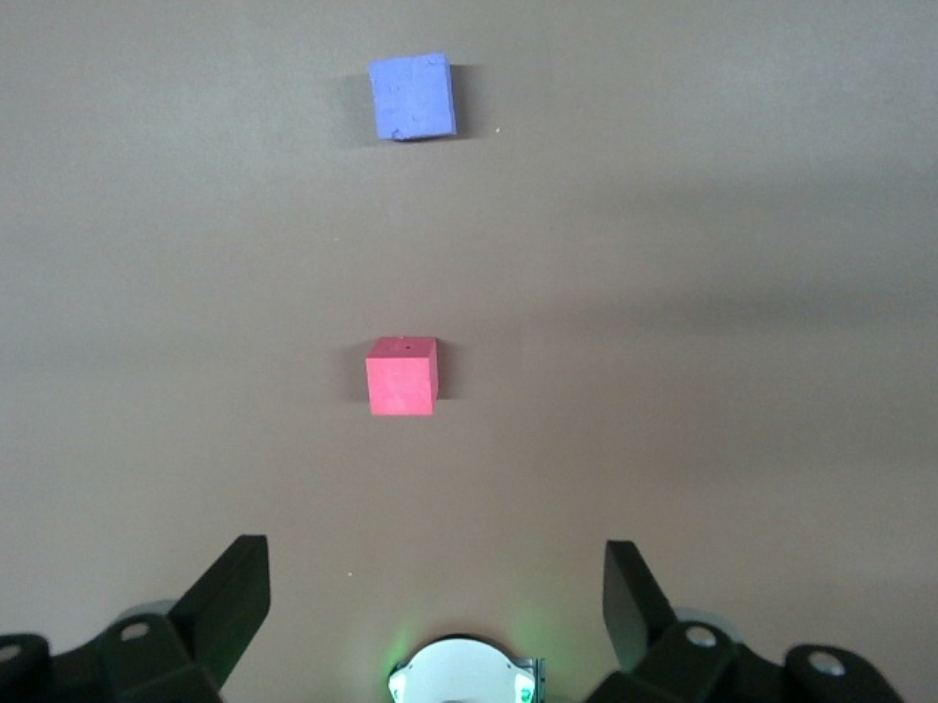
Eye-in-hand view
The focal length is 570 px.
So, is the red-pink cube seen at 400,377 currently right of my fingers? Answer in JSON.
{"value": false}
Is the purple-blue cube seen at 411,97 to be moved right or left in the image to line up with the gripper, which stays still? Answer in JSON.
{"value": "right"}
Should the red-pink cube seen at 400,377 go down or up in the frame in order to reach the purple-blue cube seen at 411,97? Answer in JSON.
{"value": "up"}
